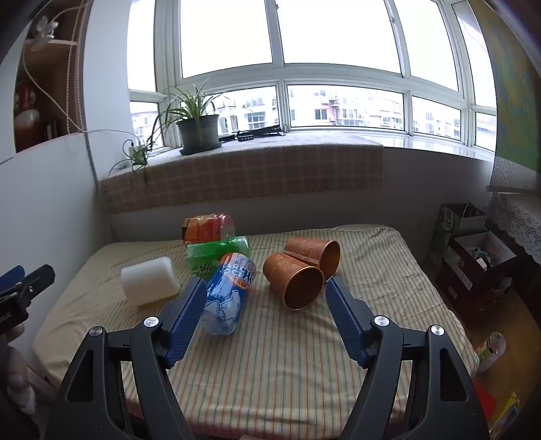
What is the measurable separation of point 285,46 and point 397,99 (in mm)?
830

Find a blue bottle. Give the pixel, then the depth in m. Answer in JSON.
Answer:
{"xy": [228, 293], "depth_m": 0.263}

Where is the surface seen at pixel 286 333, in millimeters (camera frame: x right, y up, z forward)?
(27, -149, 260)

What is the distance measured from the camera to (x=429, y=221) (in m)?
0.59

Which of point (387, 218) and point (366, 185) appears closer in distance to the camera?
point (366, 185)

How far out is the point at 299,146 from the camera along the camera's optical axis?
1.658 feet

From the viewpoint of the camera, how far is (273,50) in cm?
92.3

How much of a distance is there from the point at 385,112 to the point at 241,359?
1530 millimetres

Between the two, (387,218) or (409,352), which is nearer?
(409,352)

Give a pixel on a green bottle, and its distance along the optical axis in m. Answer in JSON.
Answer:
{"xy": [216, 253], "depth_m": 0.356}

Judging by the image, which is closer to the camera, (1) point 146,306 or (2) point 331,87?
(1) point 146,306

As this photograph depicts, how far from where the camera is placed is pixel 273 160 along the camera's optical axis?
52.3 cm

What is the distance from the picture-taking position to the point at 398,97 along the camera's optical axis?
1.02 metres

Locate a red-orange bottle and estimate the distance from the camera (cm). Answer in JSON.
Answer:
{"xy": [208, 228], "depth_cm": 40.7}

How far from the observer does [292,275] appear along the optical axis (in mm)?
270

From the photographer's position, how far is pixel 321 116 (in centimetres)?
115.0

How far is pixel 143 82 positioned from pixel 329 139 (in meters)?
1.10

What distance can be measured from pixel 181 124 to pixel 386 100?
4.247 ft

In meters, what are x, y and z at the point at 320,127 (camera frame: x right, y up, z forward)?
(0.333, 0.611, 1.165)

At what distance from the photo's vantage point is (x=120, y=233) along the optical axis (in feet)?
2.09
